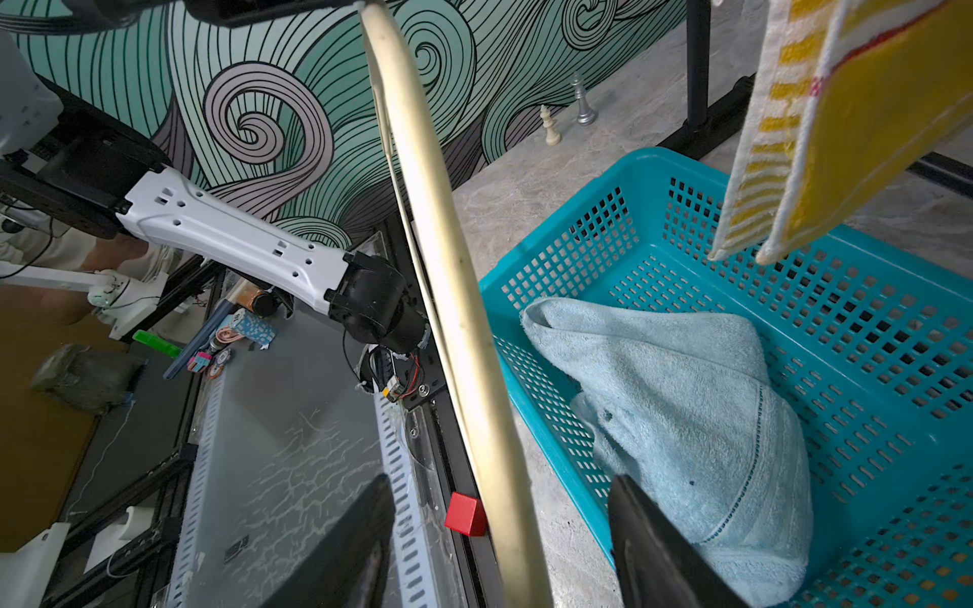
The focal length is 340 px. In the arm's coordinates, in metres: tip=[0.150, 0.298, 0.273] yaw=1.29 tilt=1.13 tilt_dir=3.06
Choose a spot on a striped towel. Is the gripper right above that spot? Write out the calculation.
Striped towel: pixel (863, 91)
Where the gripper would land: (600, 536)
Error right in the picture ≈ 0.143 m
Error up in the picture ≈ 0.120 m
Picture right, in the arm's axes = (cos(yaw), sin(yaw)) = (cos(1.29), sin(1.29)) = (0.277, 0.961)
Picture up, in the arm's axes = (-sin(yaw), cos(yaw)) = (-0.961, 0.277)
Move = error right · picture right + error up · picture up = 0.143 · (0.277, 0.961) + 0.120 · (-0.961, 0.277) = (-0.076, 0.171) m
New position = tip + move = (0.150, 0.298) + (-0.076, 0.171) = (0.074, 0.469) m
Length of the move = √((-0.076)² + 0.171²) = 0.187 m
Lined up (within 0.02 m)? 0.187 ≥ 0.02, so no
